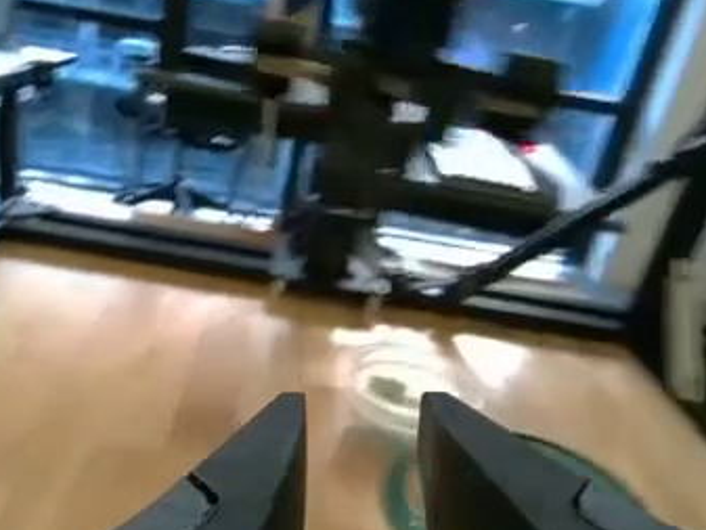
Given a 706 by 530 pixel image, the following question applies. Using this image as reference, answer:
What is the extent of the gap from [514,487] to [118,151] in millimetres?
3343

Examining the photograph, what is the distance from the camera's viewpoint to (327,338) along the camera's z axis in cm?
68.2

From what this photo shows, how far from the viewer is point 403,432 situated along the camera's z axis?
53.2 centimetres

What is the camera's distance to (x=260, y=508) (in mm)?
66

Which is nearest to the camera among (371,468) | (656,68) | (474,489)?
(474,489)

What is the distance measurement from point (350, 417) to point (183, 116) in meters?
0.64

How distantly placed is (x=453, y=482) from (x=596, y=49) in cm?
370.4

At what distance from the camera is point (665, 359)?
76.2 centimetres

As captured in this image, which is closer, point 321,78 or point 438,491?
point 438,491

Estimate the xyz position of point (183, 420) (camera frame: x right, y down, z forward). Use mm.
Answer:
(-130, 118, 499)

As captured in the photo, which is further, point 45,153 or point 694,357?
point 45,153

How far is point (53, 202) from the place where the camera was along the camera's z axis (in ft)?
2.61

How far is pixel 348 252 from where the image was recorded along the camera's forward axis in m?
0.75

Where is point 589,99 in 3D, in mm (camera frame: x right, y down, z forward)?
(1147, -806, 3521)

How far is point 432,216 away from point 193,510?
0.98m

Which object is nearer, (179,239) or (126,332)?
(126,332)

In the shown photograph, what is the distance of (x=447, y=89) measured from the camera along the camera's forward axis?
41.5 centimetres

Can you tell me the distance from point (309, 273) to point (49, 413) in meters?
0.35

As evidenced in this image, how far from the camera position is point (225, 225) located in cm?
85.4

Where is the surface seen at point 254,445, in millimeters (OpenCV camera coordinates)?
(-12, 22, 82)

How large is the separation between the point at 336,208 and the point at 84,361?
0.31m

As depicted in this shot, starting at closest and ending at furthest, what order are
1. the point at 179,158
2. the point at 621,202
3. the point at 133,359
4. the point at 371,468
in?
the point at 371,468 → the point at 133,359 → the point at 621,202 → the point at 179,158

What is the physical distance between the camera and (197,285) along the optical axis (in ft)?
2.38
